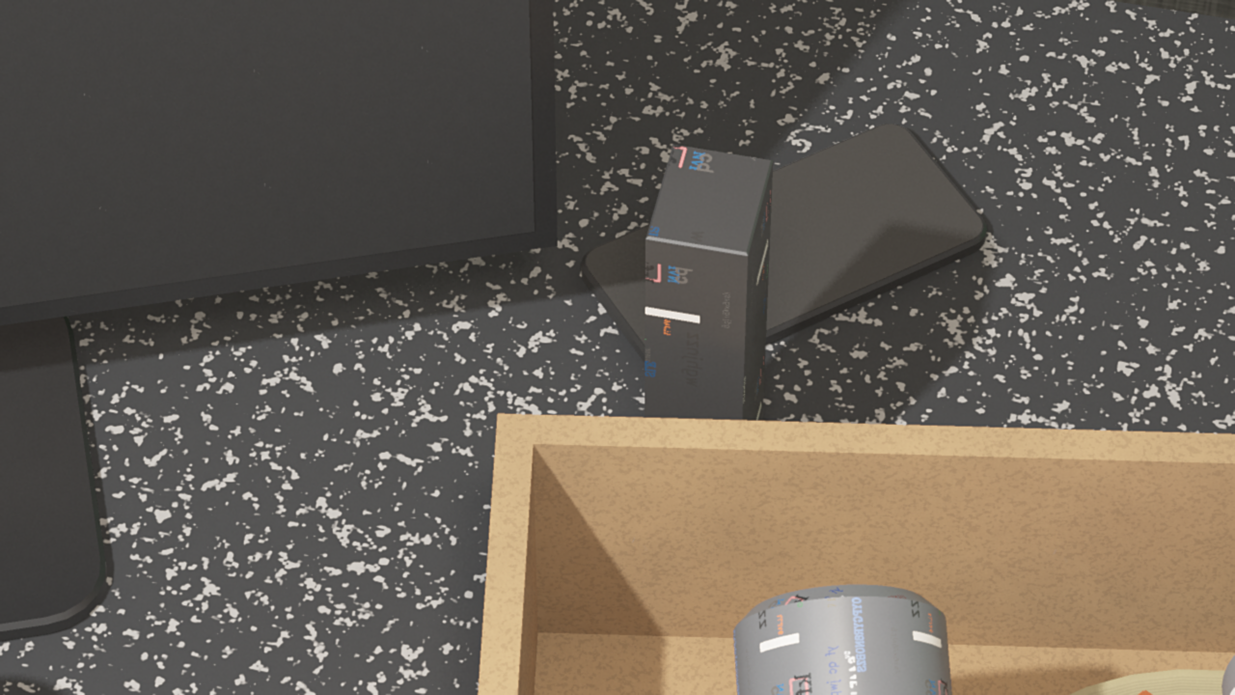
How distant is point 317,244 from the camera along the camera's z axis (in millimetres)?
1640

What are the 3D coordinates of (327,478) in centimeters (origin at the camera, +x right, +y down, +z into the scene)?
(-11.5, 5.2, 171.2)

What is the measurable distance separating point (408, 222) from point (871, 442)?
0.204 meters

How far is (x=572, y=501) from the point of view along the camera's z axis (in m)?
1.595

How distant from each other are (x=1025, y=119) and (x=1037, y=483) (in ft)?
0.979

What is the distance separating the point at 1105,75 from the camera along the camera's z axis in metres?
1.852

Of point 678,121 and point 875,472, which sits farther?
point 678,121

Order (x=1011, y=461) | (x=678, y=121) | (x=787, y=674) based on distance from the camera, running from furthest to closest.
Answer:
(x=678, y=121), (x=1011, y=461), (x=787, y=674)

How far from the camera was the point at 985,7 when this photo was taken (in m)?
1.878

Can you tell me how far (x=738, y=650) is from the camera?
1482 millimetres

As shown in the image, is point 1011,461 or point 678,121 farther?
point 678,121

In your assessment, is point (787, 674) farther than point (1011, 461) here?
No

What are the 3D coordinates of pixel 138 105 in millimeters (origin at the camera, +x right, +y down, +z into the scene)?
(-174, -88, 1564)

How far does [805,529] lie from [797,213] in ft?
0.735

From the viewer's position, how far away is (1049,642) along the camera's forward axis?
1.653 m

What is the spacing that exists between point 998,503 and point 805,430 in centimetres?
7.8

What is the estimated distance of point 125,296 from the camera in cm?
164.3

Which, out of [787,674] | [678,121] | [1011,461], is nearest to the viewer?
[787,674]

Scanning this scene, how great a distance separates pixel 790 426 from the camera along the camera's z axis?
157.5 cm

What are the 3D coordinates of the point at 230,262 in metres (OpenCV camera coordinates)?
(-0.148, -0.033, 1.638)

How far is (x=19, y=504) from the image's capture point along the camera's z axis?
1691 mm

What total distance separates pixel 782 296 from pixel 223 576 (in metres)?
0.260

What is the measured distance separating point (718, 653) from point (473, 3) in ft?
0.907
